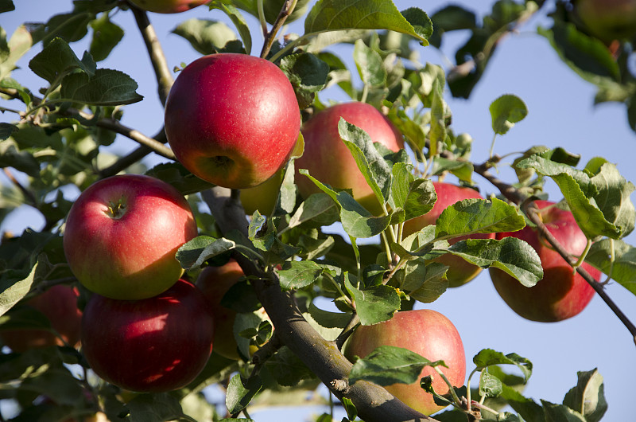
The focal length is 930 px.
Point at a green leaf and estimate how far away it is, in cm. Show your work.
Pixel: (353, 212)
Opposite edges: (300, 169), (379, 233)
Apparent span = sqrt((379 - 300)**2 + (233 - 169)**2) = 102 px
Actual span ~ 5.7 cm
Distance from the camera = focal length * actual span / apparent span = 930 * 5.7 / 102 = 52.0 cm
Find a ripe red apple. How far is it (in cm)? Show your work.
Pixel: (233, 119)
Opposite edges: (184, 69), (279, 168)
Apparent span = sqrt((279 - 184)**2 + (168 - 69)**2) = 137 px
Actual span ~ 8.4 cm
Distance from the camera = focal length * actual span / apparent span = 930 * 8.4 / 137 = 57.0 cm
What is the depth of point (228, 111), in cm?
56.1
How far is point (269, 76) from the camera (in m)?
0.57
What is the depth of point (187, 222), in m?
0.61
